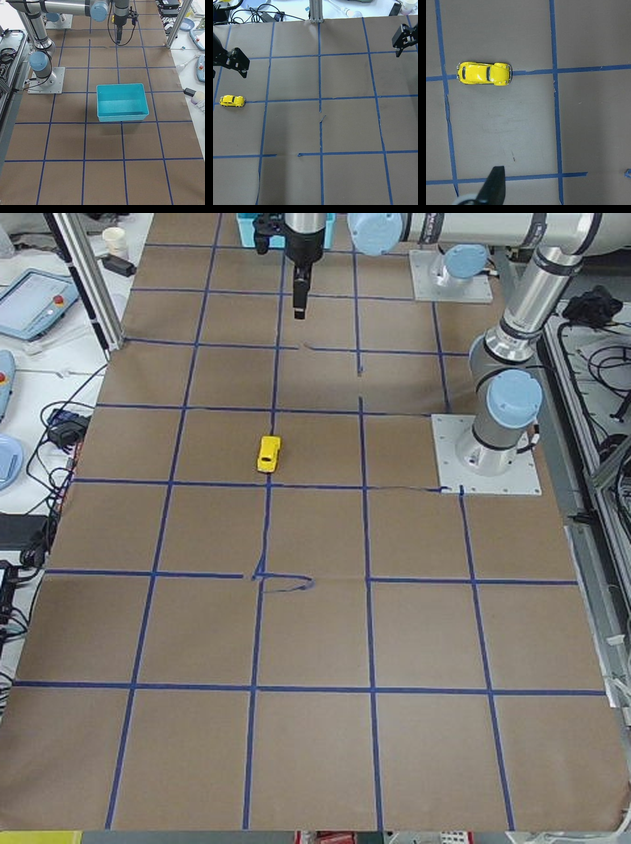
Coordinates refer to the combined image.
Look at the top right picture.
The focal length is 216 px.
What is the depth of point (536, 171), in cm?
49.9
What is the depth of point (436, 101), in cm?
47.8
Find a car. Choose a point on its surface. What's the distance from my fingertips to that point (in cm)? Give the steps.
Where the fingertips would meet: pixel (569, 171), depth ≈ 16.0 cm
Car: pixel (484, 73), depth ≈ 43.8 cm
Ahead = object depth - fingertip depth = 43.8 - 16.0 = 27.8 cm
Right of the fingertips ≈ -15.0 cm
Down from the fingertips ≈ -10.0 cm
Distance = √(ahead² + right² + down²) = √(27.8² + (-15.0)² + (-10.0)²) = 33.1 cm
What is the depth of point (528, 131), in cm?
48.8
